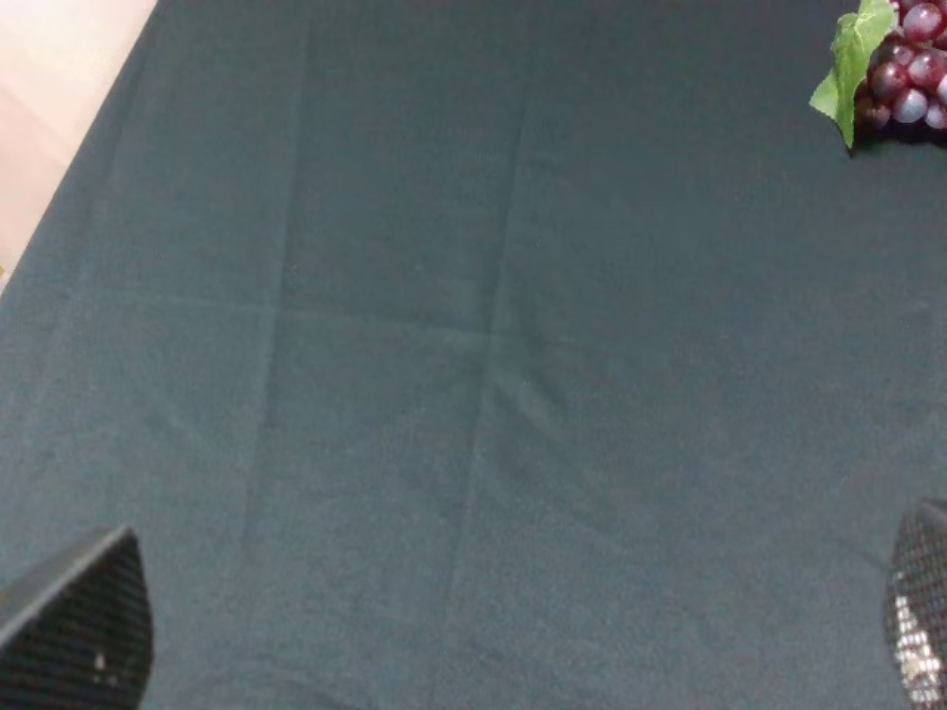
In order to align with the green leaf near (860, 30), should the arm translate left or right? right
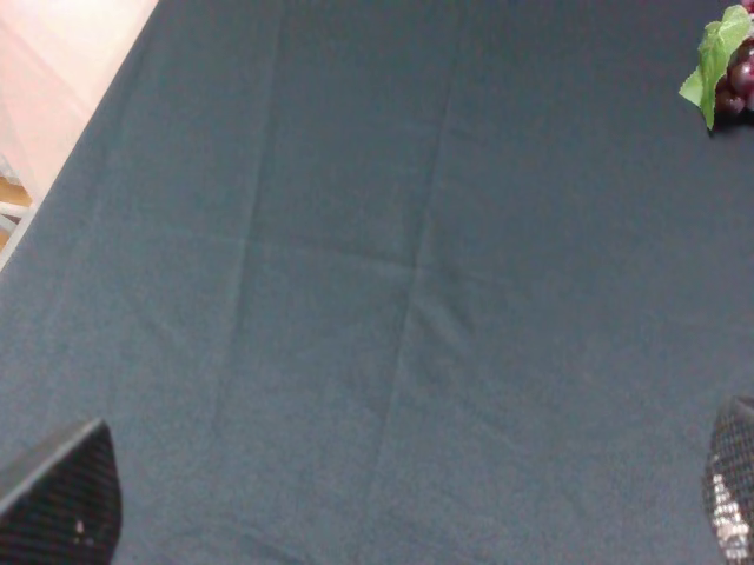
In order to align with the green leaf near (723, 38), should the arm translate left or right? right
